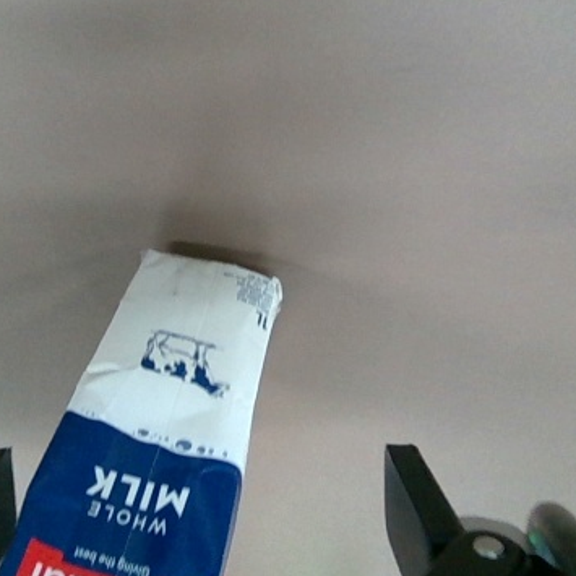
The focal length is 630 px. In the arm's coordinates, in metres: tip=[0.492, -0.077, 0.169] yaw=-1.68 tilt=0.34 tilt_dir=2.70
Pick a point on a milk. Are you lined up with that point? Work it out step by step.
Milk: pixel (180, 390)
Where the gripper would land: (254, 201)
Offset right in the picture ≈ -0.015 m
Offset up in the picture ≈ -0.021 m
Picture right, in the arm's axes = (cos(yaw), sin(yaw)) = (cos(-1.68), sin(-1.68)) = (-0.109, -0.994)
Picture up, in the arm's axes = (-sin(yaw), cos(yaw)) = (0.994, -0.109)
Move = offset right × picture right + offset up × picture up = -0.015 × (-0.109, -0.994) + (-0.021) × (0.994, -0.109) = (-0.019, 0.017) m
Goal = tip + move = (0.492, -0.077) + (-0.019, 0.017) = (0.473, -0.060) m
Distance to move = √((-0.019)² + 0.017²) = 0.025 m
Lined up (within 0.02 m)? 0.025 ≥ 0.02, so no
